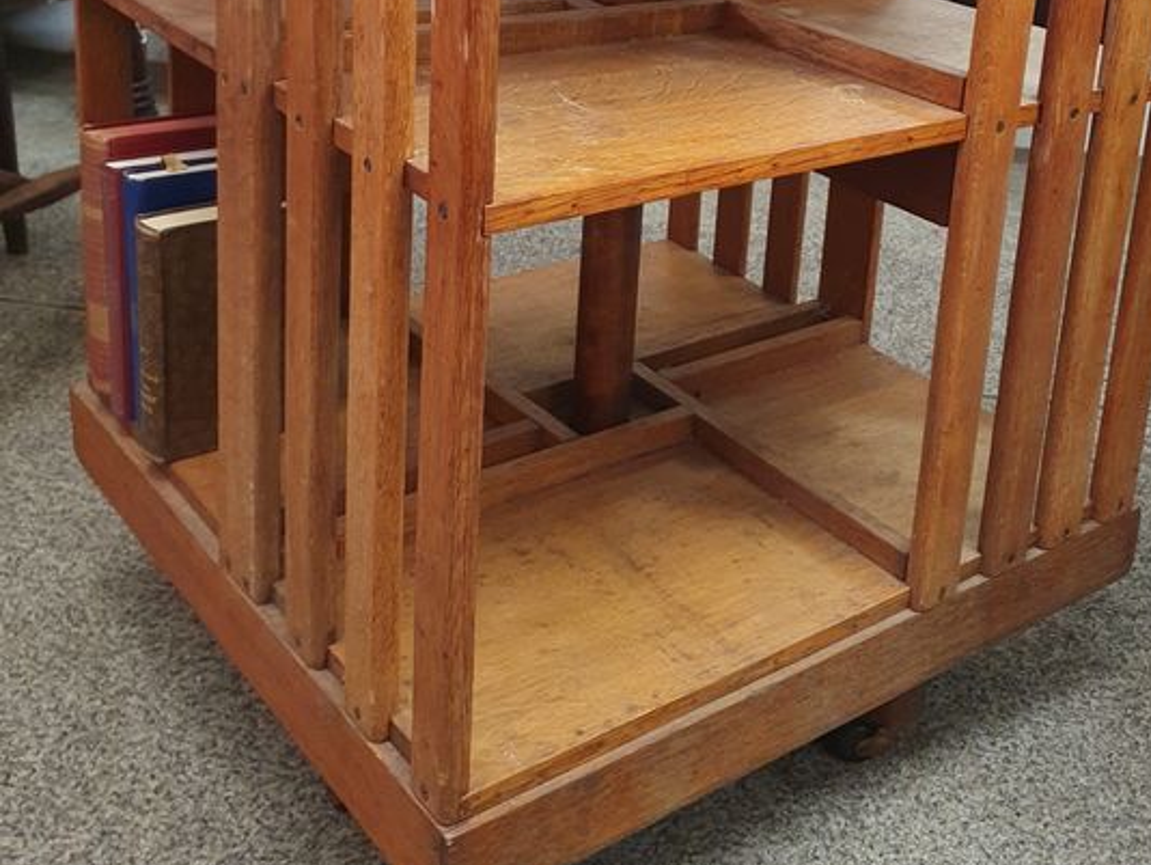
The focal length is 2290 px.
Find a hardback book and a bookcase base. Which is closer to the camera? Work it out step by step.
Hardback book: pixel (95, 214), depth ≈ 157.6 cm
Bookcase base: pixel (606, 775), depth ≈ 135.2 cm
Comparison: 135.2 < 157.6
Closer to the camera: bookcase base
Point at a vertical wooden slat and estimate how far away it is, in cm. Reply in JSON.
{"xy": [466, 102], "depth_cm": 120.4}
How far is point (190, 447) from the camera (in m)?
1.613
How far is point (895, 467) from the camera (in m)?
1.691
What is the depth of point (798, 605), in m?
1.497
